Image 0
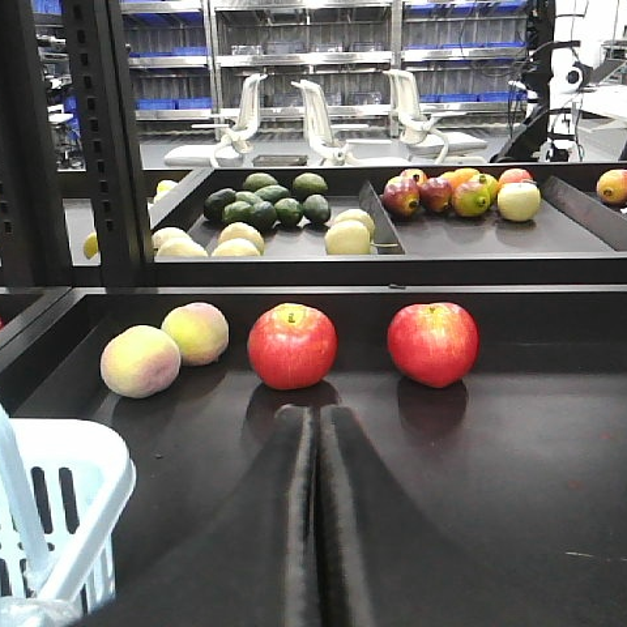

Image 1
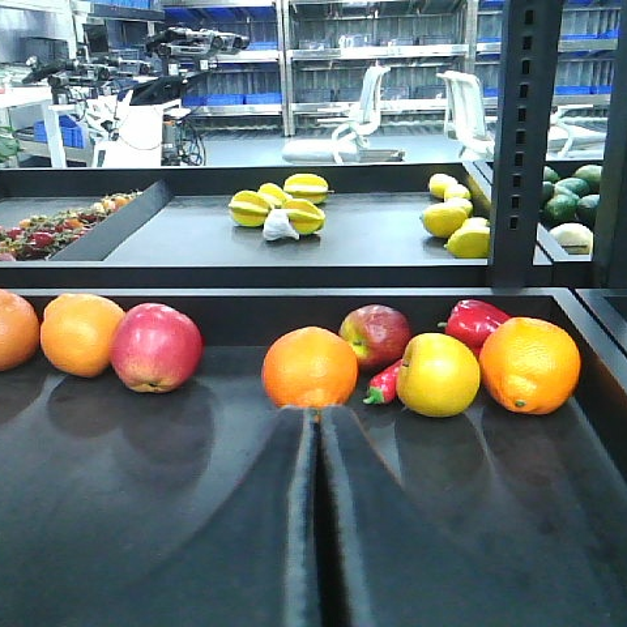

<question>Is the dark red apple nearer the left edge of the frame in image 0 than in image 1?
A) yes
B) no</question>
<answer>B)</answer>
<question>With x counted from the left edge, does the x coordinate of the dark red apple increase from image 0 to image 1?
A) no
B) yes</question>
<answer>A)</answer>
